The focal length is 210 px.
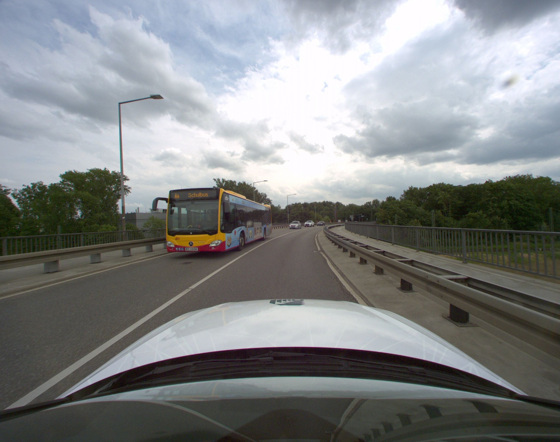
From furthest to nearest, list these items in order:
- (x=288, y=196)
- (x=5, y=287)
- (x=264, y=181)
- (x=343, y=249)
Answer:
(x=288, y=196), (x=264, y=181), (x=343, y=249), (x=5, y=287)

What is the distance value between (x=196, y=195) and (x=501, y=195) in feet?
328

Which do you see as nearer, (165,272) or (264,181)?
(165,272)

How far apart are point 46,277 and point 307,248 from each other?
31.8ft

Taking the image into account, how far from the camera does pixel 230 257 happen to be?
880cm

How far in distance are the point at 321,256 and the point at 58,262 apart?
8702mm

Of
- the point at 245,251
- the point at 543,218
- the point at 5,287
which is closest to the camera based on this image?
the point at 5,287

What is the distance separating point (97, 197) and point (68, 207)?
1001 cm

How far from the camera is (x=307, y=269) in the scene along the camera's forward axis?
6.68 meters

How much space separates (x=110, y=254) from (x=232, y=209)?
5.71 metres

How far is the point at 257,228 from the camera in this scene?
1456cm

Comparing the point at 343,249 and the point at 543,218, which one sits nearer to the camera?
the point at 343,249

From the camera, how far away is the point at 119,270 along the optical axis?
6514 mm

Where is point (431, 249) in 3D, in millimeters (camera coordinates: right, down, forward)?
(5318, 1067, 7554)

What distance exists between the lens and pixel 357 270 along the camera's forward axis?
594 cm

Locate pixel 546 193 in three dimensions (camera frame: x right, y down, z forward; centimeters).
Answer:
(9338, -914, 7465)

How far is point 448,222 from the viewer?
77608mm

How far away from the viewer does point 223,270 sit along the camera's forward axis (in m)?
6.36

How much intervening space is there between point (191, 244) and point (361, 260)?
6.99m

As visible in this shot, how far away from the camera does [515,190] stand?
238 feet

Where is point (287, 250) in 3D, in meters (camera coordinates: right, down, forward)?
(0.18, 1.58, 10.80)

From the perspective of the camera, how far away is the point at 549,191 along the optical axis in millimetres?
75168
